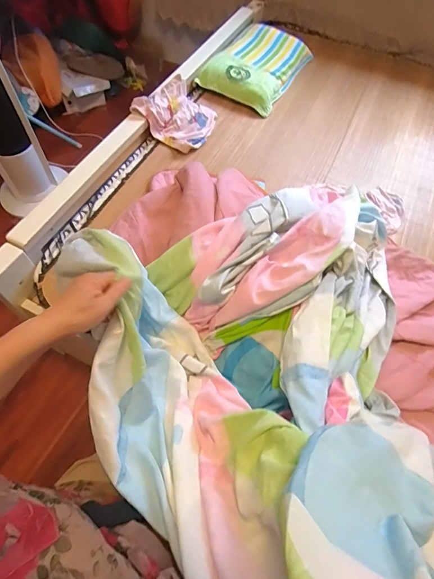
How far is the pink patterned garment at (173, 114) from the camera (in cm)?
101.8
